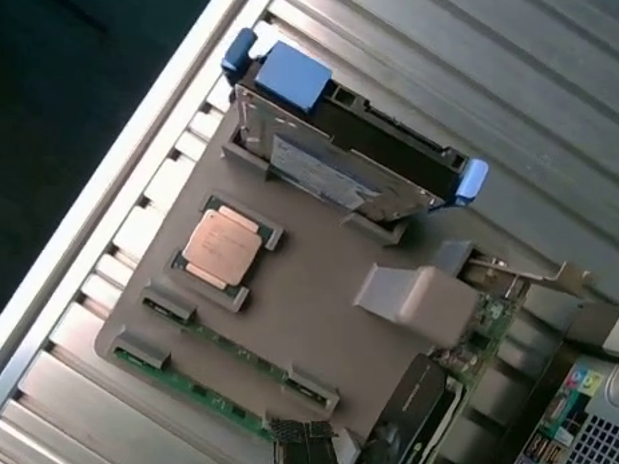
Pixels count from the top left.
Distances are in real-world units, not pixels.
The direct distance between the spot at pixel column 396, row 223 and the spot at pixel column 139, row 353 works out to eighteen centimetres.
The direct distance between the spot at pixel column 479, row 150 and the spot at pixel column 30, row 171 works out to one hundred ten centimetres.
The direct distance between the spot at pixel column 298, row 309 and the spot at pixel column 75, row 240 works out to sixteen centimetres.
